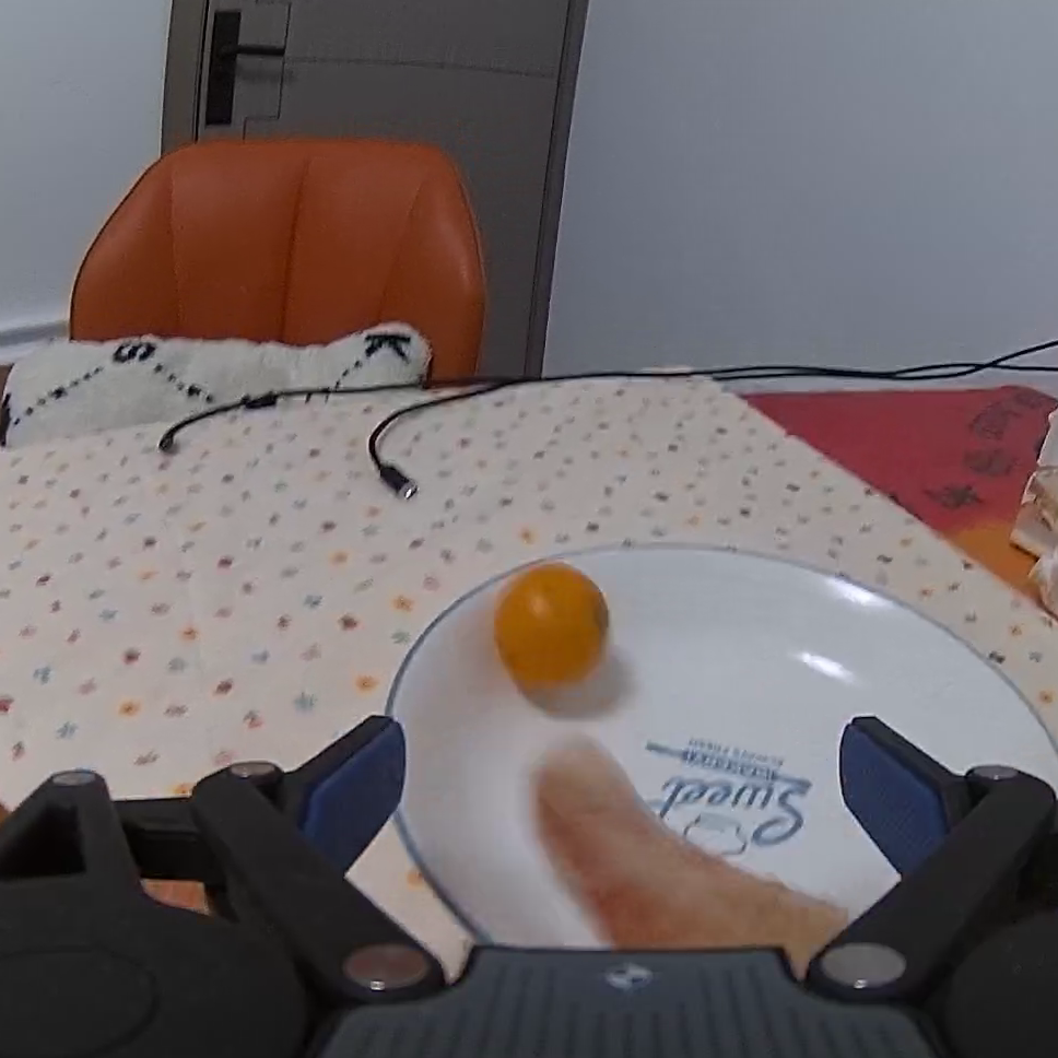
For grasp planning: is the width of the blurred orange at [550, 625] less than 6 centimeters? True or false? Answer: true
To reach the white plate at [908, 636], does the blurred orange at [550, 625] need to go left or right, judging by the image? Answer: right
